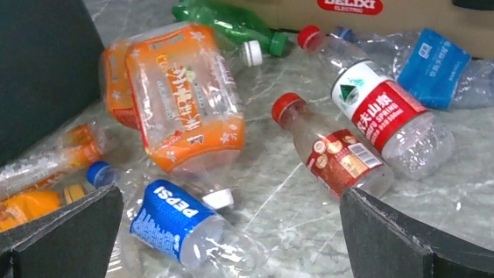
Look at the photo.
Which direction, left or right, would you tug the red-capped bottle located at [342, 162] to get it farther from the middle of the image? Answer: Right
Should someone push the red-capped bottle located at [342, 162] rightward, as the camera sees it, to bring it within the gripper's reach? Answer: No
